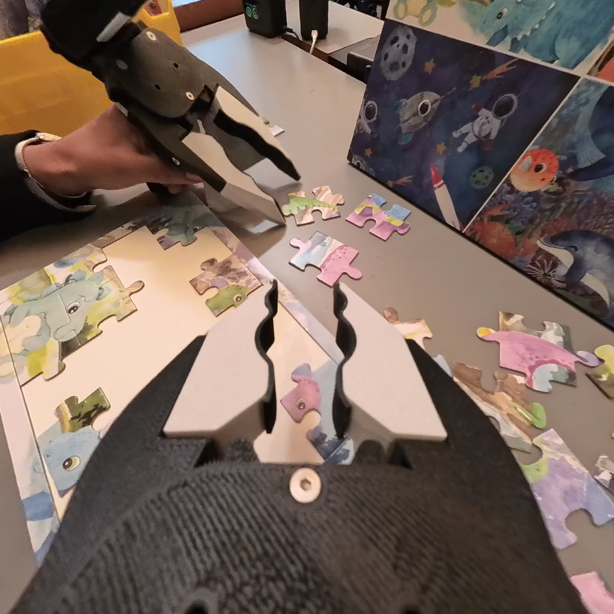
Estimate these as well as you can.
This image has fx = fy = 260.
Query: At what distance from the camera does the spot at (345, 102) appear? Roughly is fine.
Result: 35 cm
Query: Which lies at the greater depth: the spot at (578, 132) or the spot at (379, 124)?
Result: The spot at (379, 124)
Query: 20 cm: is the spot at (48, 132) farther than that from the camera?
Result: Yes
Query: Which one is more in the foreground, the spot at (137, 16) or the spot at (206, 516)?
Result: The spot at (206, 516)
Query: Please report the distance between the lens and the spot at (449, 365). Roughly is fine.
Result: 18 cm
